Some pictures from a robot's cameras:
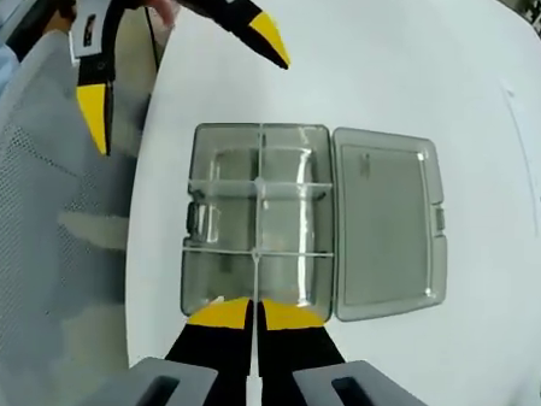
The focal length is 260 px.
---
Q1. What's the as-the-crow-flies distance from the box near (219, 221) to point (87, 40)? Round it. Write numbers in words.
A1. Nineteen centimetres.

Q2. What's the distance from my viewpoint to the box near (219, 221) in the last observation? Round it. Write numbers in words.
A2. Twenty-four centimetres.

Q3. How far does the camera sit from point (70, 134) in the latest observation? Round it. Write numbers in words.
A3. Twenty-one centimetres.

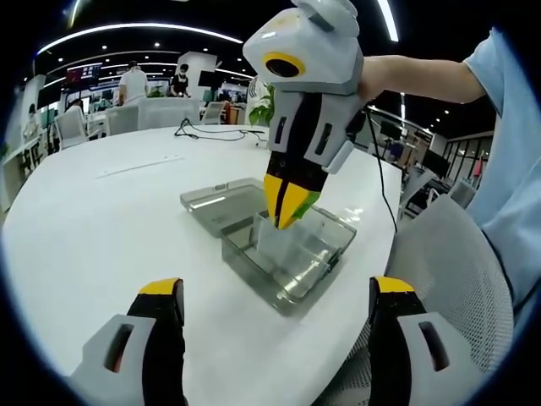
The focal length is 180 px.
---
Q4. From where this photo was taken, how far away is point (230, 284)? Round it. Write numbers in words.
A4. Eighteen centimetres.

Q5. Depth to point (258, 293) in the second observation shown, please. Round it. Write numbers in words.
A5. Eighteen centimetres.

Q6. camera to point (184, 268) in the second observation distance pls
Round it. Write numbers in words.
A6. Eighteen centimetres.

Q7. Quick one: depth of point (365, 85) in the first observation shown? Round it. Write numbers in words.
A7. Twenty-seven centimetres.

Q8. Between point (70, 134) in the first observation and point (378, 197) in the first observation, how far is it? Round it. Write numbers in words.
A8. Thirty-two centimetres.

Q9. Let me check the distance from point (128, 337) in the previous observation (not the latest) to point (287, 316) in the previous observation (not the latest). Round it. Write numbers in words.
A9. Twenty-two centimetres.

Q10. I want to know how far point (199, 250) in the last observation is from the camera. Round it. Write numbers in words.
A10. Twenty-one centimetres.

